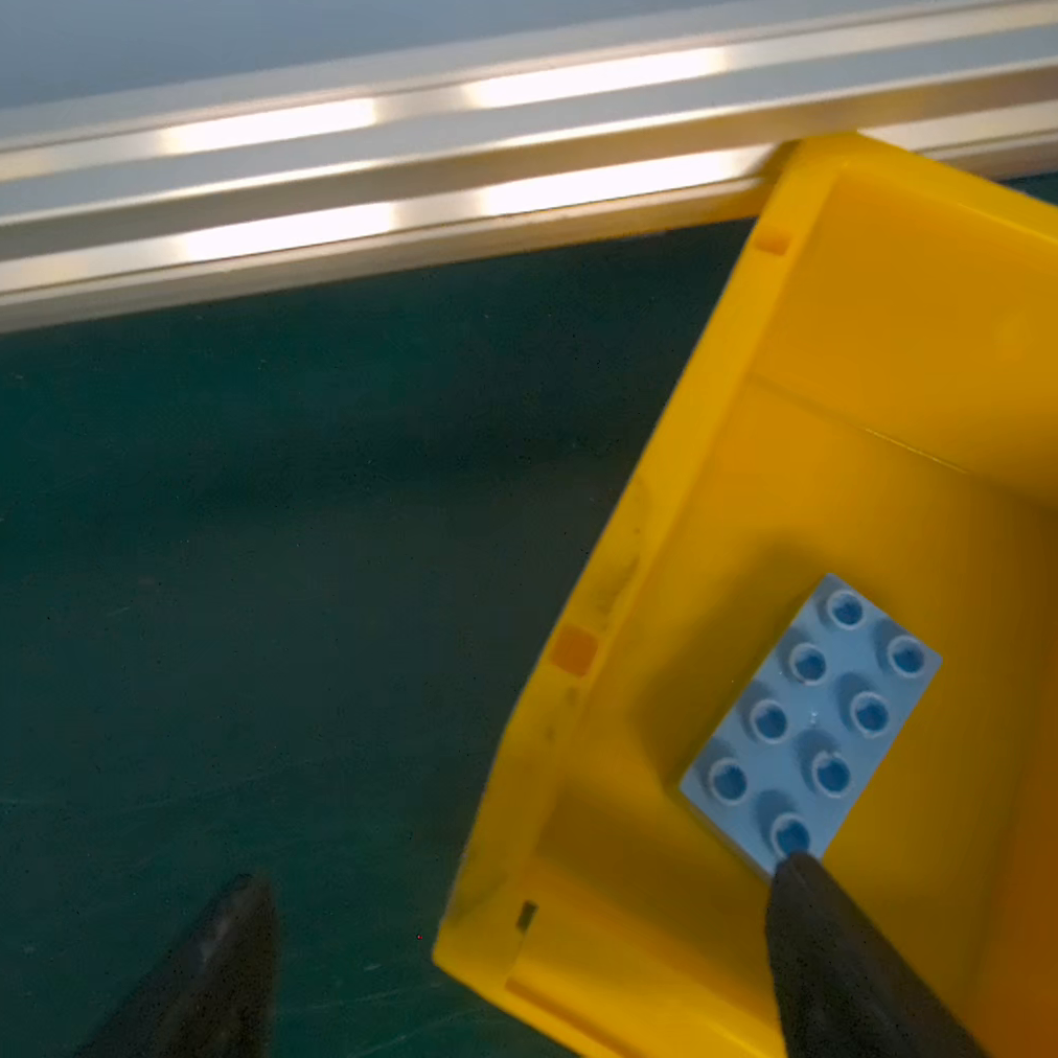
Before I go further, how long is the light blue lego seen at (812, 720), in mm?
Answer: approx. 60 millimeters
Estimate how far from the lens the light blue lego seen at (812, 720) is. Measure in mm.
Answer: approx. 158 millimeters
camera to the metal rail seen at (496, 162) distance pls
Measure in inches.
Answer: approx. 6.6 inches
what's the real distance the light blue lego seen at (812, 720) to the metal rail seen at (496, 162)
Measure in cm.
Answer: approx. 14.1 centimeters
